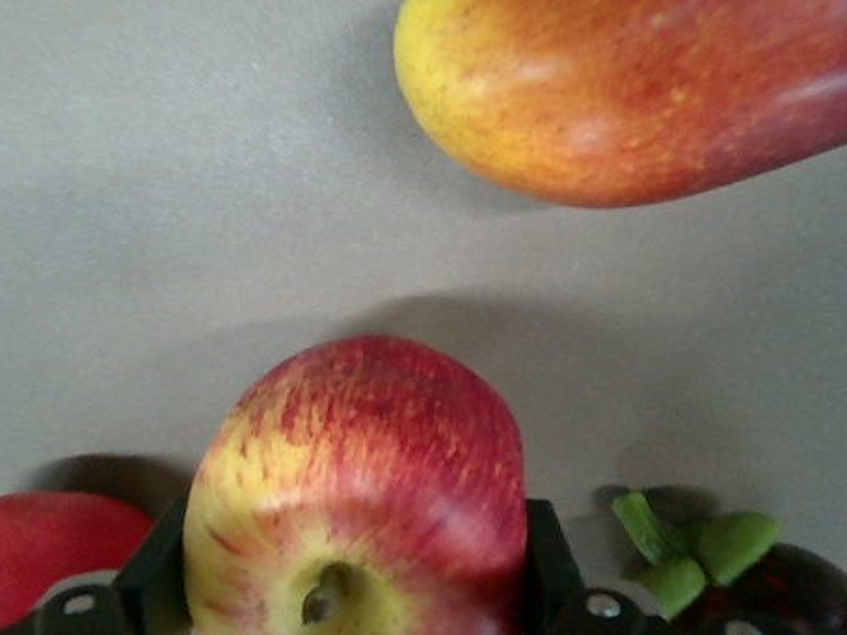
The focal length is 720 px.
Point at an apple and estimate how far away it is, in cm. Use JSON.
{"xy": [356, 524], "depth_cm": 12.1}
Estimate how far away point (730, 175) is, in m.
0.135
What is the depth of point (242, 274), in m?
0.199
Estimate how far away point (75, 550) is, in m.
0.180
